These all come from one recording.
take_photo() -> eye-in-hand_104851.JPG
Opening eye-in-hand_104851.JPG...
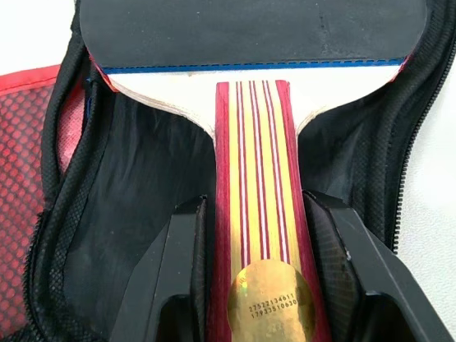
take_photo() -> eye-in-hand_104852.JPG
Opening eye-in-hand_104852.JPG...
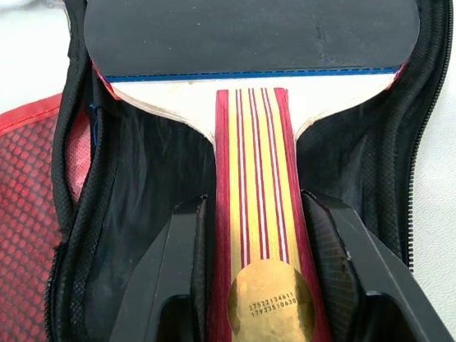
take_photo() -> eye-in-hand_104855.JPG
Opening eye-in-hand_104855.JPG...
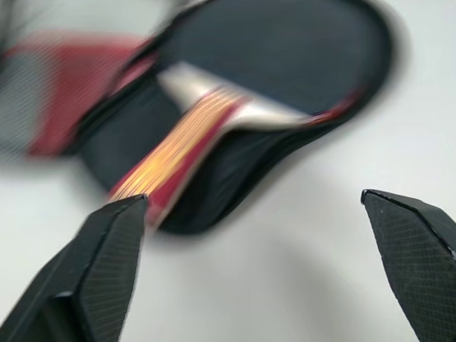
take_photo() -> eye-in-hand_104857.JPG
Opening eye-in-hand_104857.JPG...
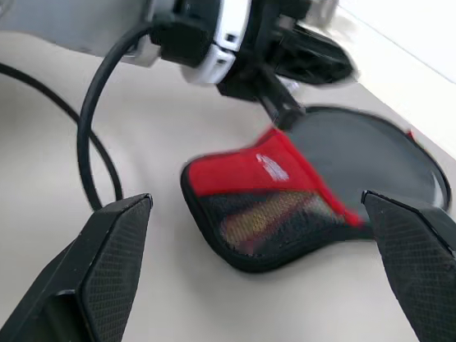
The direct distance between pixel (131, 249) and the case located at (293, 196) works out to 8.7 in.
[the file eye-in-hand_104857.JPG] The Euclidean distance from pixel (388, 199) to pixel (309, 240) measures 7.0 in.
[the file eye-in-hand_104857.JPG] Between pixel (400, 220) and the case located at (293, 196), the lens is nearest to pixel (400, 220).
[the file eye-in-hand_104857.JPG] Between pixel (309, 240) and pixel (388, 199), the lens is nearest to pixel (388, 199).
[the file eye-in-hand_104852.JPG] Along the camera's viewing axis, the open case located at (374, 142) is 5.1 in out.
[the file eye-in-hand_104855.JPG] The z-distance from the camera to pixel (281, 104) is 8.6 in.
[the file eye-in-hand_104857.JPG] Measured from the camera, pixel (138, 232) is 3.6 in away.
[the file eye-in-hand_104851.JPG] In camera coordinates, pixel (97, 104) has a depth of 5.6 in.
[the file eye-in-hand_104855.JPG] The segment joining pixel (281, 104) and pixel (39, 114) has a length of 6.9 in.
